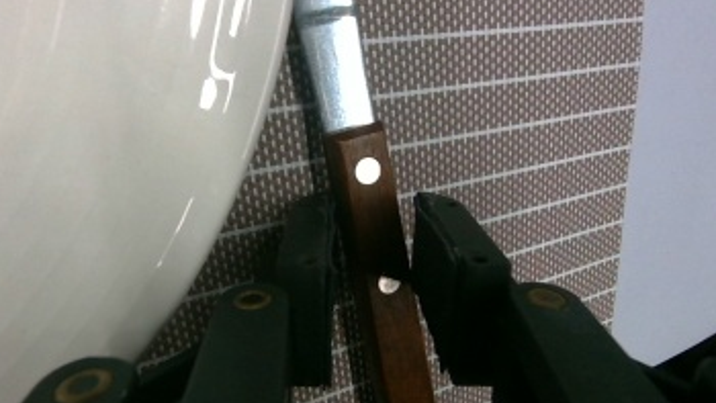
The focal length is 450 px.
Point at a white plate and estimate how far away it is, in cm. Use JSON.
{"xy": [91, 66], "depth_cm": 5.6}
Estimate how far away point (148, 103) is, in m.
0.057
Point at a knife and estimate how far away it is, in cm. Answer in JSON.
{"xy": [324, 11], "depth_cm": 7.9}
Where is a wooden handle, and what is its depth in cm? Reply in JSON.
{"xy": [363, 181], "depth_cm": 8.5}
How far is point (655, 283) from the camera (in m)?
0.165
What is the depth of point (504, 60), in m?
0.118
